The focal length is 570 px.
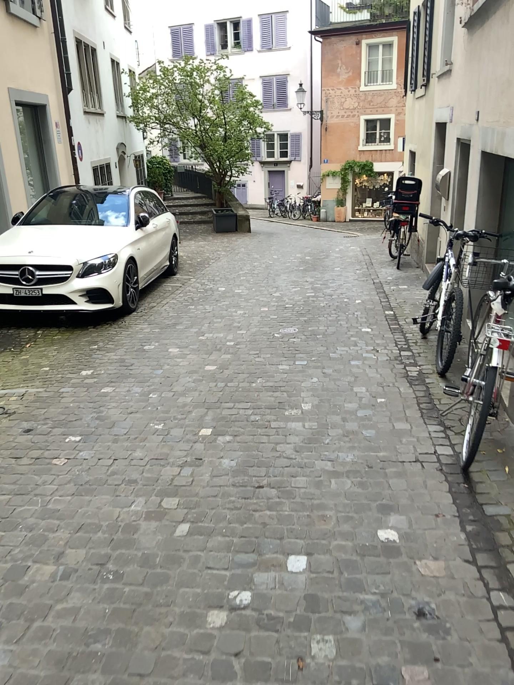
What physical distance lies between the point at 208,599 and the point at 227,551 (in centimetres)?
28

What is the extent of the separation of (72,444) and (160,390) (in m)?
0.91

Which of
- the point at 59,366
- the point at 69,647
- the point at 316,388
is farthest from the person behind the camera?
the point at 59,366

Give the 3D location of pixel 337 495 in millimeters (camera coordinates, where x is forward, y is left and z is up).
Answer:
(2727, -391, -768)

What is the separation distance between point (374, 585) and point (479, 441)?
111 cm

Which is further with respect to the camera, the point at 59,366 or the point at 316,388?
the point at 59,366

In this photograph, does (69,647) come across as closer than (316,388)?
Yes

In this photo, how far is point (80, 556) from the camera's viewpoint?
2342 millimetres

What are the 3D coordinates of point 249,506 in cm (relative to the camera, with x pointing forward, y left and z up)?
(266, 3, -80)

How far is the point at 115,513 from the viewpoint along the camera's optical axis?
2.64 m

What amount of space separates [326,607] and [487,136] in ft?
12.0

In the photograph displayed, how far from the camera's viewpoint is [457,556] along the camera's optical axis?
227 cm

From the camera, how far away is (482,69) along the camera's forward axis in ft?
14.2

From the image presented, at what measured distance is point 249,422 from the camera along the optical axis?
11.7 ft

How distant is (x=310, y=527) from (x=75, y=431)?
1.75 m

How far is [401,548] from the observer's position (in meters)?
2.33

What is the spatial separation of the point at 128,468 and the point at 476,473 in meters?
1.80

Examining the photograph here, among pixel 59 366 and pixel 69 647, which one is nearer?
pixel 69 647

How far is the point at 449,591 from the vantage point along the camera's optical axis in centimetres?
208

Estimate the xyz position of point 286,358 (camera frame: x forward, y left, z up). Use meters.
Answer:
(4.68, -0.25, -0.19)

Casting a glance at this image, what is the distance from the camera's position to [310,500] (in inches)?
106

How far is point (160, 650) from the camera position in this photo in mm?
1862

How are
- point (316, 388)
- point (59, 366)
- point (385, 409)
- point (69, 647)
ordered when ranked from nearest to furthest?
point (69, 647), point (385, 409), point (316, 388), point (59, 366)
